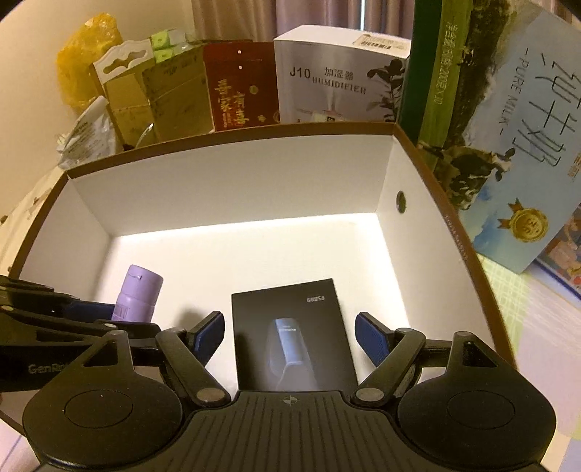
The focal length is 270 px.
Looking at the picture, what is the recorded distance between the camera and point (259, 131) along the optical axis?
211 mm

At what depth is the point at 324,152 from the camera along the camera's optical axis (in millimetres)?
231

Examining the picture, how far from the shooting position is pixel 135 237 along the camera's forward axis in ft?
0.978

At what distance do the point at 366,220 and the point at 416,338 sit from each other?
22.1cm

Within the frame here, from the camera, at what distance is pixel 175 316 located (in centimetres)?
23.9

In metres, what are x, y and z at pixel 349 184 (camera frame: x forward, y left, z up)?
(0.264, -0.060, 0.067)

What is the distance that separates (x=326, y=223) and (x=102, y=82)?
1.184 metres

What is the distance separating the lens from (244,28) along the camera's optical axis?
107.7 centimetres

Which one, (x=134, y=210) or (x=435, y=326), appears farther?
(x=134, y=210)

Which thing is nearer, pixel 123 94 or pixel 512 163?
pixel 512 163

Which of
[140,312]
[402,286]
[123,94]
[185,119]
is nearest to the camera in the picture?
[140,312]

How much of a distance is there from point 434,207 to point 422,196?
1.8 centimetres

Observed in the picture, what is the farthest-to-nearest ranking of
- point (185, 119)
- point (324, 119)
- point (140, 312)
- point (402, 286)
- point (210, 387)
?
1. point (185, 119)
2. point (324, 119)
3. point (402, 286)
4. point (140, 312)
5. point (210, 387)

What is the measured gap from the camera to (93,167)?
0.212 m

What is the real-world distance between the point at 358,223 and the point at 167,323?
8.81 inches

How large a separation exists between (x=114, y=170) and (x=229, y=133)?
0.125m

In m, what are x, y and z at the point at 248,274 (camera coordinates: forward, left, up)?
(0.263, 0.040, -0.023)

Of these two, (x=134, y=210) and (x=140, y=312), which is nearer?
(x=140, y=312)

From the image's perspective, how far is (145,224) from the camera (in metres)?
0.288

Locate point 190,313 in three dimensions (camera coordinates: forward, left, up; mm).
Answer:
(241, 94, -59)

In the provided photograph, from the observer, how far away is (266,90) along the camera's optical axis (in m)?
0.284

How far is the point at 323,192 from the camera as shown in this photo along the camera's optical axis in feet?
0.886

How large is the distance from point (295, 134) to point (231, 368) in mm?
202
